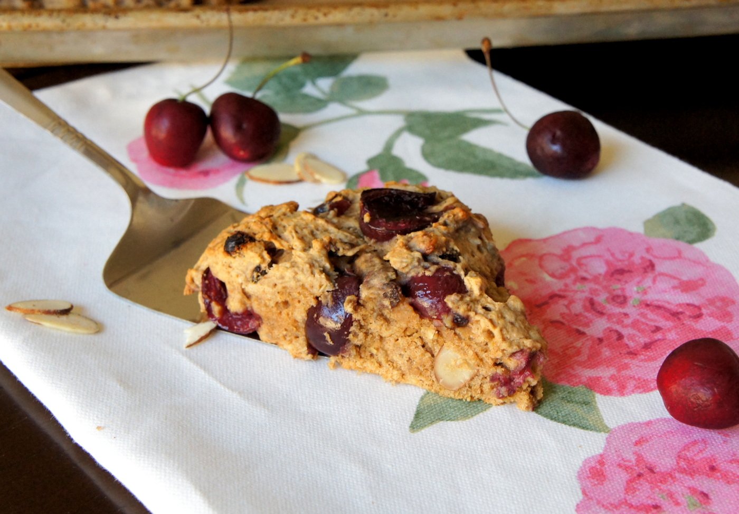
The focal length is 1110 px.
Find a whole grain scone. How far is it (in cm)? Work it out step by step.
Location: (380, 292)
Endpoints: (208, 245), (545, 342)
Apparent size = sqrt((545 - 208)^2 + (342 - 245)^2) = 351 px
Physical size ≈ 9.9 cm
Depth = focal length * physical size / apparent size = 1110 * 9.9 / 351 = 31.3 cm
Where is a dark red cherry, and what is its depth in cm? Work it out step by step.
Location: (332, 319)
Endpoints: (319, 351), (349, 275)
Apparent size = sqrt((349 - 319)^2 + (351 - 275)^2) = 82 px
Physical size ≈ 2.3 cm
Depth = focal length * physical size / apparent size = 1110 * 2.3 / 82 = 31.1 cm
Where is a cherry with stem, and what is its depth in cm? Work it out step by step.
Location: (555, 137)
Endpoints: (481, 44), (590, 171)
Apparent size = sqrt((590 - 481)^2 + (171 - 44)^2) = 167 px
Physical size ≈ 5.8 cm
Depth = focal length * physical size / apparent size = 1110 * 5.8 / 167 = 38.6 cm
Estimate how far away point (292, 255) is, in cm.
31.6
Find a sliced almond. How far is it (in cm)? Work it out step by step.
Location: (66, 323)
Endpoints: (25, 317), (99, 327)
Apparent size = sqrt((99 - 25)^2 + (327 - 317)^2) = 75 px
Physical size ≈ 2.2 cm
Depth = focal length * physical size / apparent size = 1110 * 2.2 / 75 = 32.6 cm
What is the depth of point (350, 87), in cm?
45.5
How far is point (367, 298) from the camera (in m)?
0.306
